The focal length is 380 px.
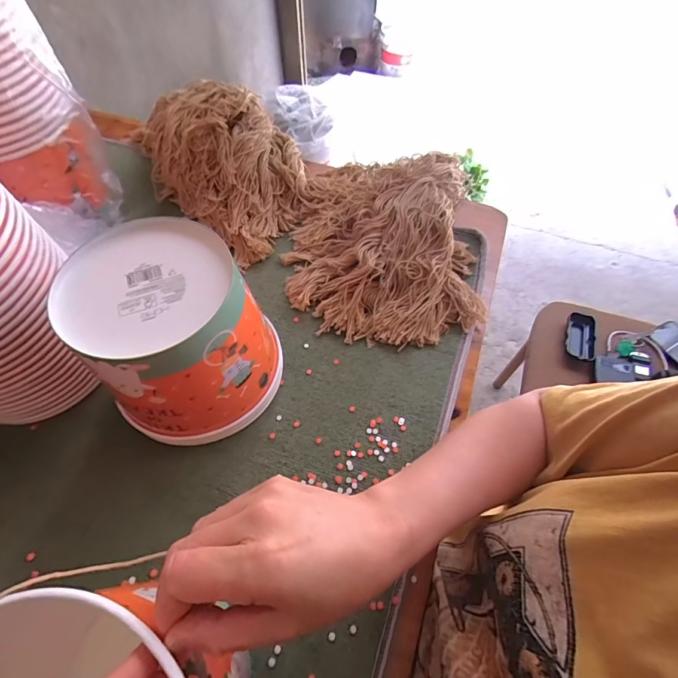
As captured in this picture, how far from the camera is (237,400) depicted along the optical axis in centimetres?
34.7

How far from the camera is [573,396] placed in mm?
302

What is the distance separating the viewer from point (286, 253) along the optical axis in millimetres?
491

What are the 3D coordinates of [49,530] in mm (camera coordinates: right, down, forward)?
(-258, 170, 338)

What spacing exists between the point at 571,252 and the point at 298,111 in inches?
43.83

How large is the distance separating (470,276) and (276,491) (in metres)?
0.370

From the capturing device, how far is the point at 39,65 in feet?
1.200

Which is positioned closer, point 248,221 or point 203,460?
point 203,460

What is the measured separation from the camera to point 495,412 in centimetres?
32.3

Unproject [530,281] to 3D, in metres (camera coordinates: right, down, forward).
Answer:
(0.695, -0.209, 1.380)

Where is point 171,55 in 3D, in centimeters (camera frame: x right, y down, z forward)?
(-44.6, -75.6, 101.5)

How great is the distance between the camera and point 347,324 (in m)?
0.429

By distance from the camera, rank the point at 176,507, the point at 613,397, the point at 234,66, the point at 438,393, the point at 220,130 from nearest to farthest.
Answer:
the point at 613,397
the point at 176,507
the point at 438,393
the point at 220,130
the point at 234,66

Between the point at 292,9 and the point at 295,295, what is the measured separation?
1.419 m

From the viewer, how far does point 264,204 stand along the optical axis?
0.500 meters

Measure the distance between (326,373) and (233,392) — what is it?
0.366ft

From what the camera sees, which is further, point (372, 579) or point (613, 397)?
point (613, 397)

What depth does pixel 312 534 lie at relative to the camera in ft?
0.635

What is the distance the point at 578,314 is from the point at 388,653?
0.733 metres

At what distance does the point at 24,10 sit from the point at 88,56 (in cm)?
59.9

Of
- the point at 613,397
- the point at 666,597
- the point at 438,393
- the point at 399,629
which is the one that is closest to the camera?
the point at 666,597

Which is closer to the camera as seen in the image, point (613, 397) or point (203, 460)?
point (613, 397)

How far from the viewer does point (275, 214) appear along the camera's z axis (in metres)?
0.512
